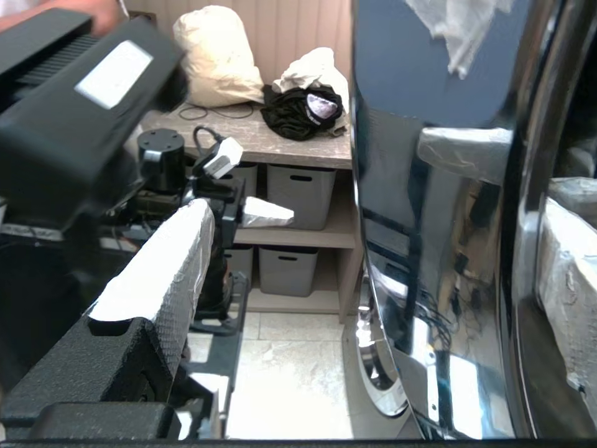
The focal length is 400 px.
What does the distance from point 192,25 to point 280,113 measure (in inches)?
15.26

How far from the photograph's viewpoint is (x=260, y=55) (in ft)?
5.118

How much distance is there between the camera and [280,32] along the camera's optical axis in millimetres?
1516

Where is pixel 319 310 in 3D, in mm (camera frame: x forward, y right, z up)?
(1890, 100, -401)

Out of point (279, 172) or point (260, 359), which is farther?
point (260, 359)

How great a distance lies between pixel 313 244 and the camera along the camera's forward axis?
5.235 ft

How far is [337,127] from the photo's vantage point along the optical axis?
139.0 centimetres

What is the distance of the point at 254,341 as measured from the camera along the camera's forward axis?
5.813 ft

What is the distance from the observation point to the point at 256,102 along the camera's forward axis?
4.889ft

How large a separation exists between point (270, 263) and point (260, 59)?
81.2cm

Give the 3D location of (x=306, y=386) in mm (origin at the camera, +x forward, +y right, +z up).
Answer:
(1620, 36, -646)

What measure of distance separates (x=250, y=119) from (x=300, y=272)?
70.4 cm

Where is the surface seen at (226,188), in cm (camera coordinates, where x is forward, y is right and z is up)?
(56.9, -9.8, 4.8)

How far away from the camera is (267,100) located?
145.0 cm

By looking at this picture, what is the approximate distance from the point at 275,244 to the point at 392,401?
2.415 ft

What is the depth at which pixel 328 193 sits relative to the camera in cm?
150.6

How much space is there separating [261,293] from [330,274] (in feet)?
1.211

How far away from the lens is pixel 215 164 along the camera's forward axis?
530 millimetres

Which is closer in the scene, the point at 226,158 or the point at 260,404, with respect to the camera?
the point at 226,158

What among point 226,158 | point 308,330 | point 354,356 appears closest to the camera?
point 226,158

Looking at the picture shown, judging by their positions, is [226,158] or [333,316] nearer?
[226,158]

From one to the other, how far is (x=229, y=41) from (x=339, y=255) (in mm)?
1039

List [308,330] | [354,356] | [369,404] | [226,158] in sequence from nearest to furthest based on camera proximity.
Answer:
[226,158] < [369,404] < [354,356] < [308,330]
